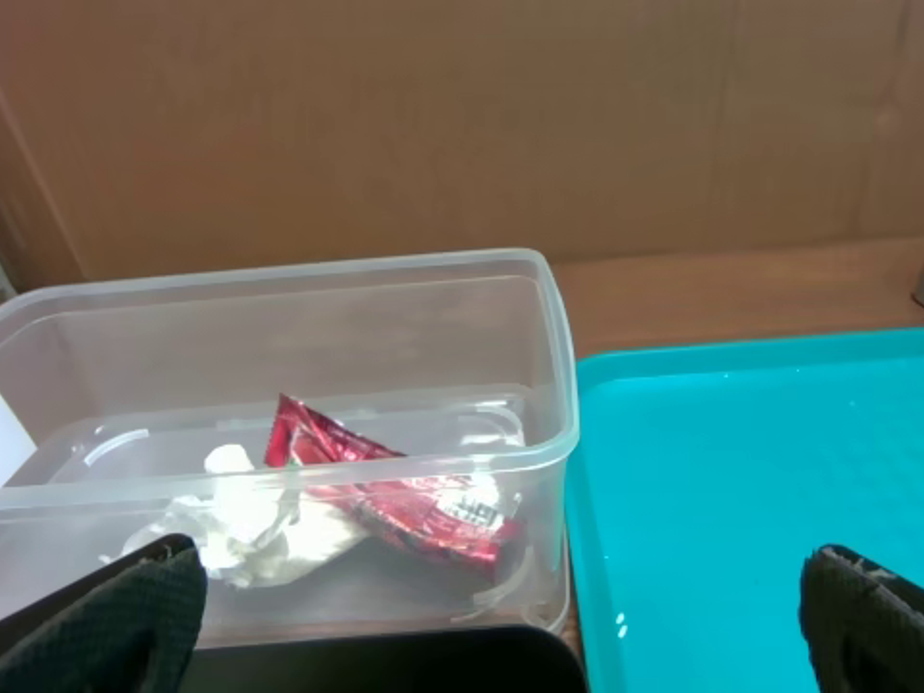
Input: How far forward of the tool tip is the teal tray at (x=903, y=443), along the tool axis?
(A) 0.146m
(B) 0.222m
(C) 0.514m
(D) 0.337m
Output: (B)
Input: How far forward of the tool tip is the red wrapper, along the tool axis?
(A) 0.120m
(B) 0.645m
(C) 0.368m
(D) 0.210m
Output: (A)
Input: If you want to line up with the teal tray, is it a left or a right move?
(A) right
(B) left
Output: (A)
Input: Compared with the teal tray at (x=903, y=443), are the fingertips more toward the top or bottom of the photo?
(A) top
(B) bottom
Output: (B)
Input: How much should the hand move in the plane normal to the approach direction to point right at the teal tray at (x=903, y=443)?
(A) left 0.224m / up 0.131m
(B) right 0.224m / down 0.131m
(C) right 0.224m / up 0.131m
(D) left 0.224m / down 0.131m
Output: (B)
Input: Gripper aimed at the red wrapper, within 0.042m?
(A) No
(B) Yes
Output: (A)
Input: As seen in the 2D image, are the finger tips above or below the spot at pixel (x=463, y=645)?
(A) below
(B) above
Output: (B)
